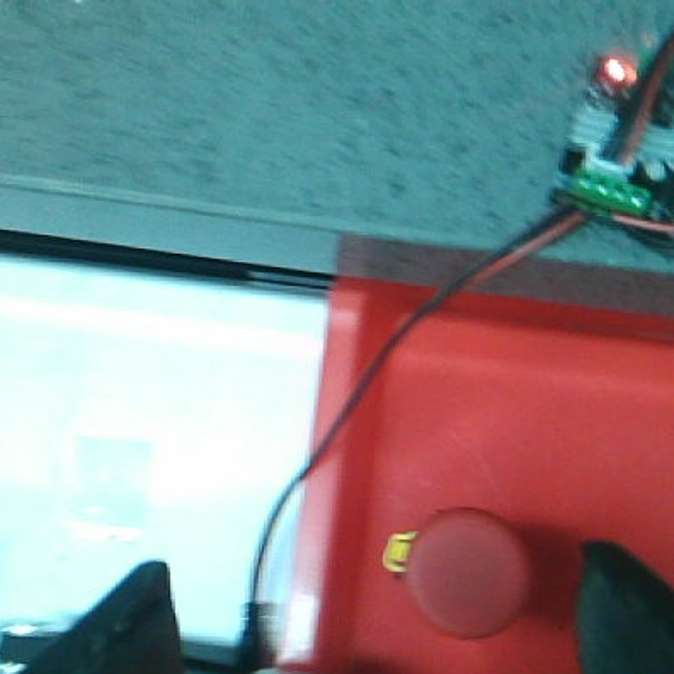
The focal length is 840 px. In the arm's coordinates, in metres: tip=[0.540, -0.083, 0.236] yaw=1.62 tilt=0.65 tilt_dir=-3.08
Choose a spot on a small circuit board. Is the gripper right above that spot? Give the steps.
Small circuit board: pixel (630, 147)
Spot straight below the gripper: (394, 632)
Error right in the picture ≈ 0.070 m
Error up in the picture ≈ 0.128 m
Picture right, in the arm's axes = (cos(yaw), sin(yaw)) = (cos(1.62), sin(1.62)) = (-0.049, 0.999)
Picture up, in the arm's axes = (-sin(yaw), cos(yaw)) = (-0.999, -0.049)
Move = error right × picture right + error up × picture up = 0.070 × (-0.049, 0.999) + 0.128 × (-0.999, -0.049) = (-0.131, 0.064) m
New position = tip + move = (0.540, -0.083) + (-0.131, 0.064) = (0.409, -0.019) m
Length of the move = √((-0.131)² + 0.064²) = 0.146 m
Lined up (within 0.02 m)? 0.146 ≥ 0.02, so no
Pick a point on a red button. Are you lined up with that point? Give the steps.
Red button: pixel (468, 571)
Spot straight below the gripper: (394, 632)
Error right in the picture ≈ 0.023 m
Error up in the picture ≈ 0.016 m
Picture right, in the arm's axes = (cos(yaw), sin(yaw)) = (cos(1.62), sin(1.62)) = (-0.049, 0.999)
Picture up, in the arm's axes = (-sin(yaw), cos(yaw)) = (-0.999, -0.049)
Move = error right × picture right + error up × picture up = 0.023 × (-0.049, 0.999) + 0.016 × (-0.999, -0.049) = (-0.017, 0.022) m
New position = tip + move = (0.540, -0.083) + (-0.017, 0.022) = (0.523, -0.061) m
Length of the move = √((-0.017)² + 0.022²) = 0.028 m
Lined up (within 0.02 m)? 0.028 ≥ 0.02, so no
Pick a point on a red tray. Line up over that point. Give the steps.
Red tray: pixel (649, 462)
Spot straight below the gripper: (394, 632)
Error right in the picture ≈ 0.099 m
Error up in the picture ≈ 0.060 m
Picture right, in the arm's axes = (cos(yaw), sin(yaw)) = (cos(1.62), sin(1.62)) = (-0.049, 0.999)
Picture up, in the arm's axes = (-sin(yaw), cos(yaw)) = (-0.999, -0.049)
Move = error right × picture right + error up × picture up = 0.099 × (-0.049, 0.999) + 0.060 × (-0.999, -0.049) = (-0.065, 0.096) m
New position = tip + move = (0.540, -0.083) + (-0.065, 0.096) = (0.475, 0.013) m
Length of the move = √((-0.065)² + 0.096²) = 0.116 m
Already lined up (within 0.02 m)? 0.116 ≥ 0.02, so no
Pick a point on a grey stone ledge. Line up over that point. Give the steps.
Grey stone ledge: pixel (171, 85)
Spot straight below the gripper: (394, 632)
Error right in the picture ≈ -0.063 m
Error up in the picture ≈ 0.161 m
Picture right, in the arm's axes = (cos(yaw), sin(yaw)) = (cos(1.62), sin(1.62)) = (-0.049, 0.999)
Picture up, in the arm's axes = (-sin(yaw), cos(yaw)) = (-0.999, -0.049)
Move = error right × picture right + error up × picture up = -0.063 × (-0.049, 0.999) + 0.161 × (-0.999, -0.049) = (-0.158, -0.071) m
New position = tip + move = (0.540, -0.083) + (-0.158, -0.071) = (0.382, -0.154) m
Length of the move = √((-0.158)² + (-0.071)²) = 0.173 m
Already lined up (within 0.02 m)? 0.173 ≥ 0.02, so no
